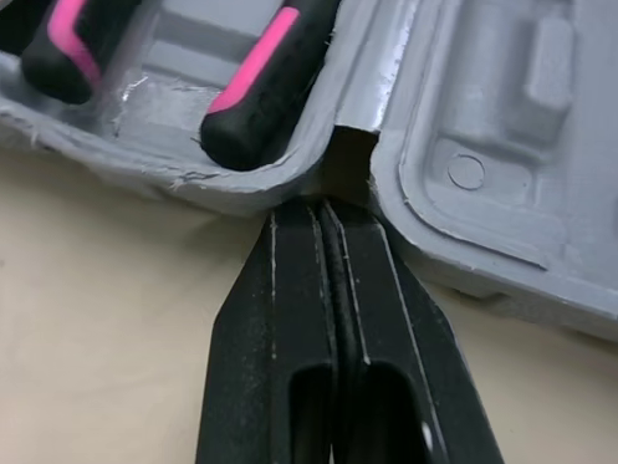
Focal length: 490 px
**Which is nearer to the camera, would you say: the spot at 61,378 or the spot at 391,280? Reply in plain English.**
Looks like the spot at 391,280.

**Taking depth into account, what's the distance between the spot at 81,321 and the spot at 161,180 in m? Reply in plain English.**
0.033 metres

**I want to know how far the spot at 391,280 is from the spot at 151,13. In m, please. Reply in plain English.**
Around 0.077 metres, point to point.

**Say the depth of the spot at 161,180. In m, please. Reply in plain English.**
Its depth is about 0.082 metres.

